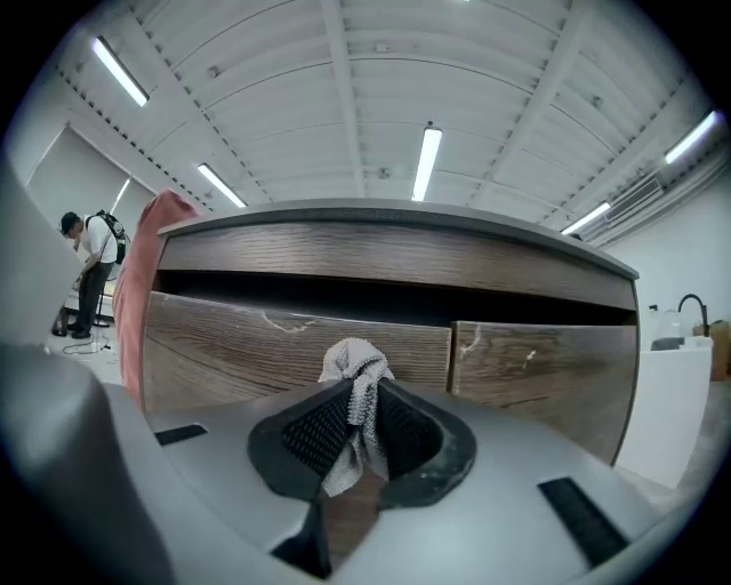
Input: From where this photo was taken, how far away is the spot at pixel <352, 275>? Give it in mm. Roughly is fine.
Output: 124
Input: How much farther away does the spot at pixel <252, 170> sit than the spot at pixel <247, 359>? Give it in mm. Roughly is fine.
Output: 2043
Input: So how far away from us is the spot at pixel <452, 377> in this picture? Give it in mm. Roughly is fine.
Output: 107
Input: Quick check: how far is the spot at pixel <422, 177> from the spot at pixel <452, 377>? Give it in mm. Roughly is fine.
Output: 2401
